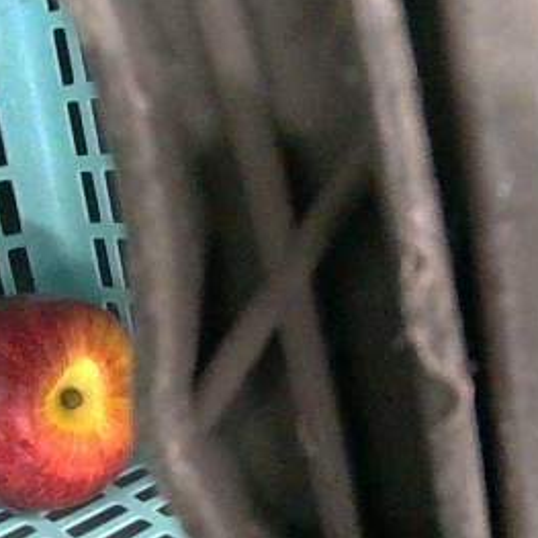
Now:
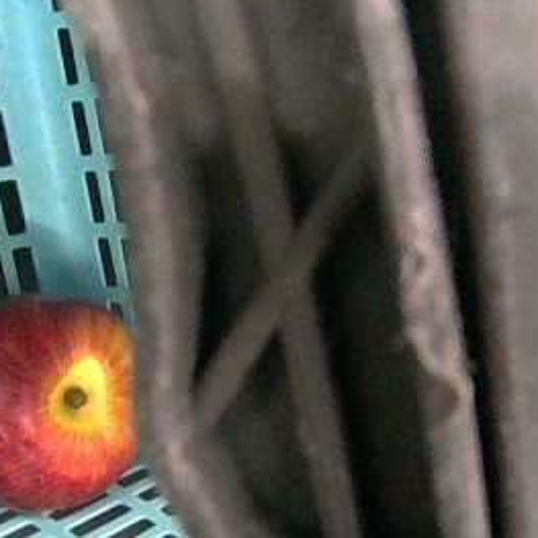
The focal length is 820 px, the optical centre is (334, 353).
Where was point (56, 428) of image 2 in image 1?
[52, 429]
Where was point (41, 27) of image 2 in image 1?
[37, 27]
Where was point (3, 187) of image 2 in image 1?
out of view
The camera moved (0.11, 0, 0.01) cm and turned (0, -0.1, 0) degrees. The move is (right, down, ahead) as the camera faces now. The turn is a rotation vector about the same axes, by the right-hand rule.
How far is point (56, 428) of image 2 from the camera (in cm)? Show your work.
In image 1: (52, 429)
Lens distortion: small
Corrected for the turn = (52, 429) rotated by (0, 0.1, 0) degrees = (54, 429)
Parallax in x = 54 − 56 = -2 px, too small to triangulate
Estimated depth ≈ 27.1 cm
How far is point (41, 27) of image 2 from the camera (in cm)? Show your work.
In image 1: (37, 27)
Lens distortion: small
Corrected for the turn = (37, 27) rotated by (0, 0.1, 0) degrees = (39, 27)
Parallax in x = 39 − 41 = -2 px, too small to triangulate
Estimated depth ≈ 29.7 cm
